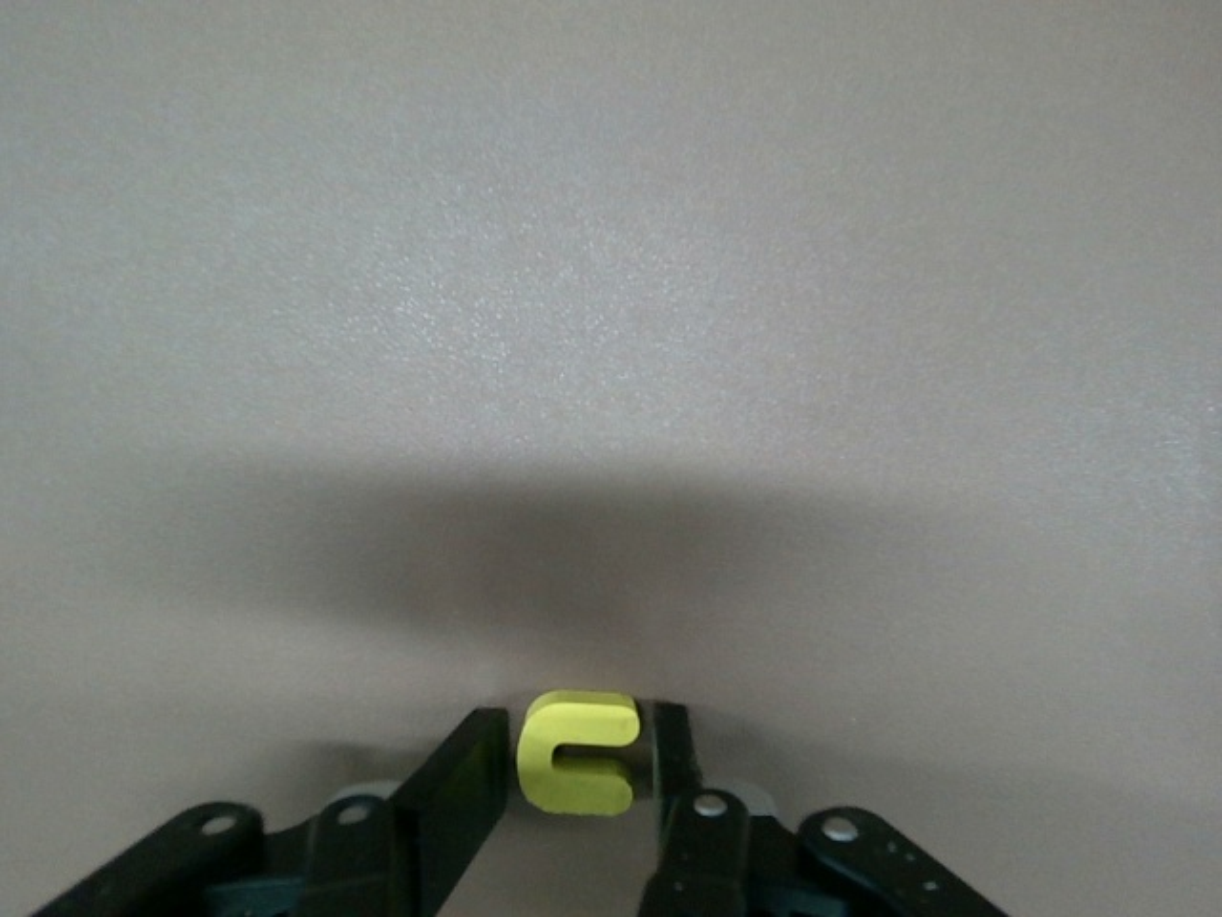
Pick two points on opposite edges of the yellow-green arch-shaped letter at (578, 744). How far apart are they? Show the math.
True size ≈ 2.4 cm
Edges: (578, 692), (578, 812)
Size in pixels = 812 - 692 = 120 px
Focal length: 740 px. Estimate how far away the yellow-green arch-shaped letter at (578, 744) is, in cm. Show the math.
Depth = focal length × true size / size in pixels = 740 × 2.4 / 120 = 14.8 cm
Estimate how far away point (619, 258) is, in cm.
15.0
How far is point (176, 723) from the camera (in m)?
0.148
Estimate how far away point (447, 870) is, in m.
0.126
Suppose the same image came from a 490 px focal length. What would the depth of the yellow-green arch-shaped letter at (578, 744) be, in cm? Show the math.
Depth = focal length × true size / size in pixels = 490 × 2.4 / 120 = 9.8 cm
